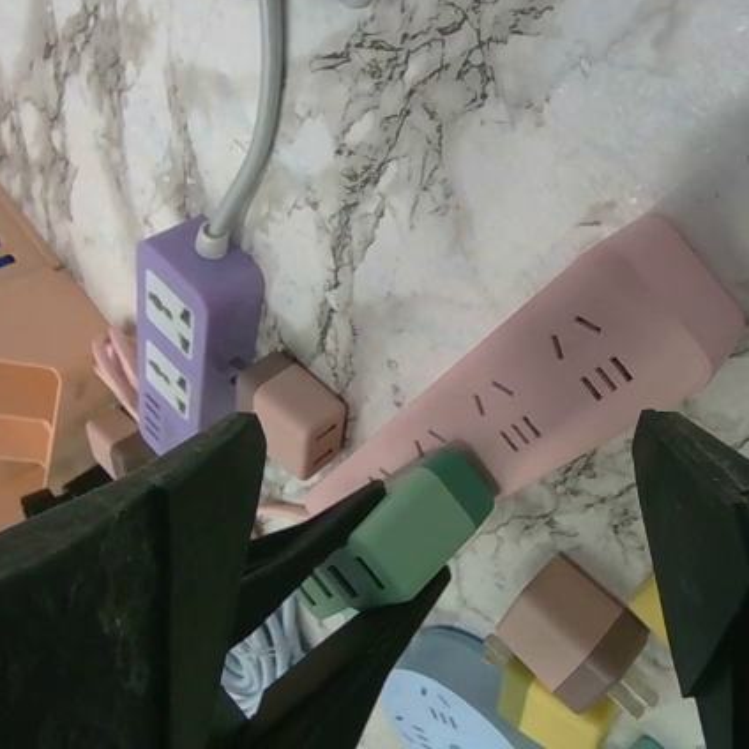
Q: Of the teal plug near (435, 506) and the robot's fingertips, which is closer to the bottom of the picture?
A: The teal plug near (435, 506).
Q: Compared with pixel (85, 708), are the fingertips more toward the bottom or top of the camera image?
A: Top.
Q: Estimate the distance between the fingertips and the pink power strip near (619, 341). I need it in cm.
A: 6.2 cm.
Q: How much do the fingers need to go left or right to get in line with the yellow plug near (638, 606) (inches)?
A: 2.5 in to the right.
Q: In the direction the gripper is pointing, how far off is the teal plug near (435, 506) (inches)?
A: 1.0 in.
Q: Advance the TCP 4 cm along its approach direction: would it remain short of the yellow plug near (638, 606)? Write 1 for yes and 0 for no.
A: 0
